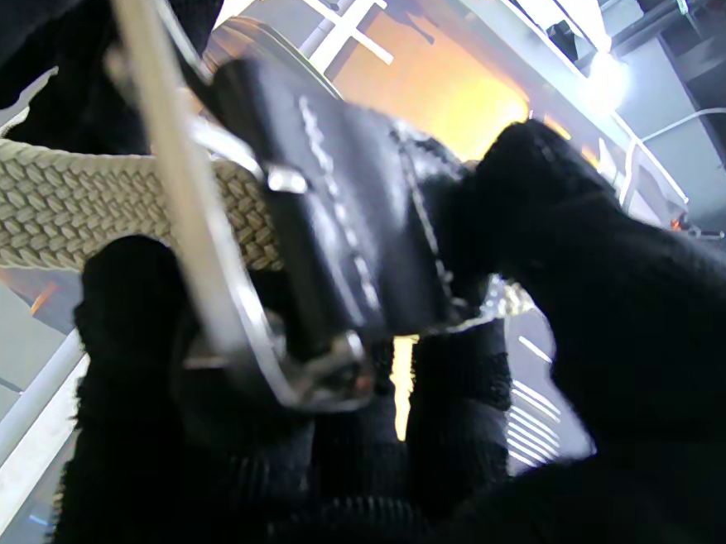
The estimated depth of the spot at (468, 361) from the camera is 0.11 m.
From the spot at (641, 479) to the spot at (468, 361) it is 0.06 m.
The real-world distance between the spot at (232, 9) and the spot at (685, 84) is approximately 3.72 m.
